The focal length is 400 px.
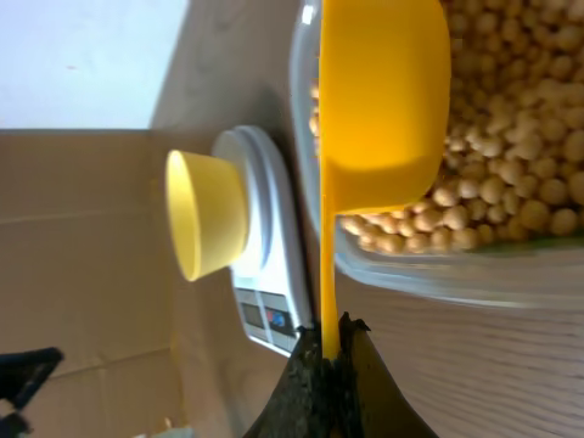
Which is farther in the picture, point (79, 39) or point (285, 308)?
point (79, 39)

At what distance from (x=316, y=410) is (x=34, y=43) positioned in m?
0.806

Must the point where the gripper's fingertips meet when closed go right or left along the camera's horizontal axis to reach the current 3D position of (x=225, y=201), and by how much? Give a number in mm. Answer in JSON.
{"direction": "left", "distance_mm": 61}

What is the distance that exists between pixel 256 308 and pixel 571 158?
0.349 metres

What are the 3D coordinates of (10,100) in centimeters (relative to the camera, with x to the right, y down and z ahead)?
(-59.4, -25.2, 87.7)

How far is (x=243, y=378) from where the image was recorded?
547 mm

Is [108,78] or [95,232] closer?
[108,78]

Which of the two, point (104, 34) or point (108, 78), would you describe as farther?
point (108, 78)

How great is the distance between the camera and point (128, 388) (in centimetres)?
105.9

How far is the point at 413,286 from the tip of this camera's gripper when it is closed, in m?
0.043

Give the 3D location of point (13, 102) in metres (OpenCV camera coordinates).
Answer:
(-0.596, -0.251, 0.891)

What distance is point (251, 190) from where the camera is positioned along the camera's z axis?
33.6 centimetres

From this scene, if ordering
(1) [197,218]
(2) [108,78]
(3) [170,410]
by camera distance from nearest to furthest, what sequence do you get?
1. (1) [197,218]
2. (2) [108,78]
3. (3) [170,410]

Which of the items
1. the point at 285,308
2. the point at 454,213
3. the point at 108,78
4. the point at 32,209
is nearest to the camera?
the point at 454,213

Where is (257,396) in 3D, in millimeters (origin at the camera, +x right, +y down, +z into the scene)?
(-43, 225, 505)

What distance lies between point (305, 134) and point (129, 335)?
3.474 ft

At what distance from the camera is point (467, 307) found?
18.9 centimetres

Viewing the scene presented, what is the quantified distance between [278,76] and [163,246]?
827 mm

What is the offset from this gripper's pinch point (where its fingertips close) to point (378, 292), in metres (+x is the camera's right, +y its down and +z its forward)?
(0.050, 0.013, 0.158)

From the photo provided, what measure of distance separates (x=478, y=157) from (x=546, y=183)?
0.80 inches

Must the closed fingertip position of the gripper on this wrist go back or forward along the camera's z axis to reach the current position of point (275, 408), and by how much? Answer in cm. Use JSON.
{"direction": "back", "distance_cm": 2.9}

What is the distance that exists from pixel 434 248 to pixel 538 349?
0.273 feet

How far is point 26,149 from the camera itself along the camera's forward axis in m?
1.022

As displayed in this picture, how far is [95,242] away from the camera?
106.1 centimetres

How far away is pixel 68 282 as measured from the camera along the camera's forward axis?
1027 millimetres

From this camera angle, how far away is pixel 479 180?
111mm

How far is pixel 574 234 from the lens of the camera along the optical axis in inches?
3.60
